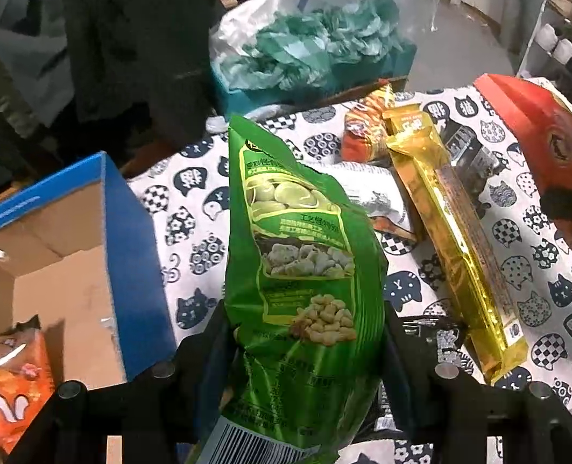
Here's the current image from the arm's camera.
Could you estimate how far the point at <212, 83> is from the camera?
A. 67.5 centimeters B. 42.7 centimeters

B.

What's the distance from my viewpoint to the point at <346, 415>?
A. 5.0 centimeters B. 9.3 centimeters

B.

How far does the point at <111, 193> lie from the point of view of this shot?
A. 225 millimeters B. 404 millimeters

A.

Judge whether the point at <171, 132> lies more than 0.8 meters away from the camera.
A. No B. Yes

A.

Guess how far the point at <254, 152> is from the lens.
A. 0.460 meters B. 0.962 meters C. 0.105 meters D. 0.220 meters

C.

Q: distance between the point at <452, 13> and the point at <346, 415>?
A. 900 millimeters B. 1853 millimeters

B.

